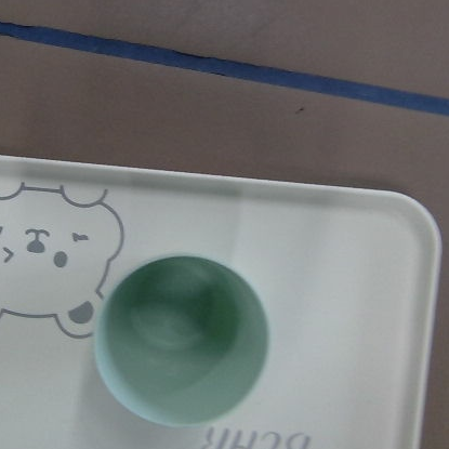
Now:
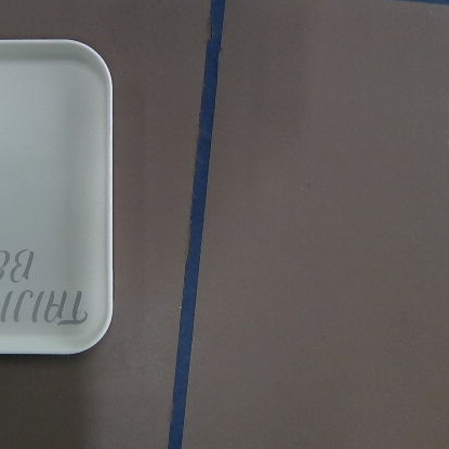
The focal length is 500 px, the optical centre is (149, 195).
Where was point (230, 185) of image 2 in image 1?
out of view
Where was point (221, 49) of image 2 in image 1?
out of view
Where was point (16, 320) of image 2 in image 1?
out of view
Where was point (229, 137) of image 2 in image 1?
out of view
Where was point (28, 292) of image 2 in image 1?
out of view
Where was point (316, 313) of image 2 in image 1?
out of view
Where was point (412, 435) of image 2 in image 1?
out of view
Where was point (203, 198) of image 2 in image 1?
out of view
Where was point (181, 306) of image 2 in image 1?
out of view
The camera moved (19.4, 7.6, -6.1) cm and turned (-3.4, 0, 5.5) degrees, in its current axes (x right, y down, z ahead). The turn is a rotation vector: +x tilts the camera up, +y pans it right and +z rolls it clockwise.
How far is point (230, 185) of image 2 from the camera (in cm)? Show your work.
In image 1: out of view, so can't triangulate
Depth: about 36.7 cm
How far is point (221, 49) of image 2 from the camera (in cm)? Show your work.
In image 1: out of view, so can't triangulate
Depth: about 36.1 cm
